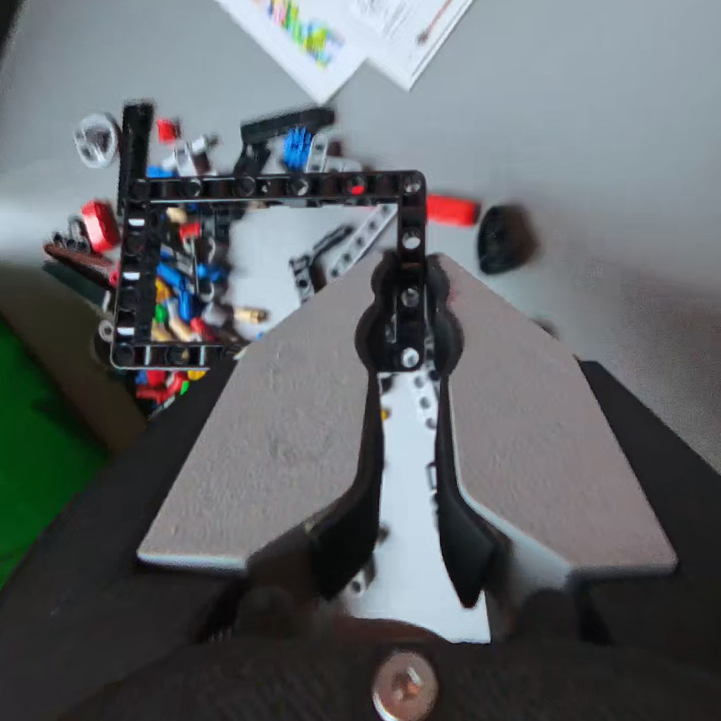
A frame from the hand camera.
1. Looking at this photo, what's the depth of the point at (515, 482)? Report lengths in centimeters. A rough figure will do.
7 centimeters
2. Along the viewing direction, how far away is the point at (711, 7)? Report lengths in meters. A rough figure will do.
0.15 meters
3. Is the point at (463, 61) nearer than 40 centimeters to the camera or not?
Yes
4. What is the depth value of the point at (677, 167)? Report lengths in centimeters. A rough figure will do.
16 centimeters
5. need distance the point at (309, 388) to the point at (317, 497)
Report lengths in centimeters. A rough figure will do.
2 centimeters
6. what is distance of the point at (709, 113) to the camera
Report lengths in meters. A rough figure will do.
0.16 meters
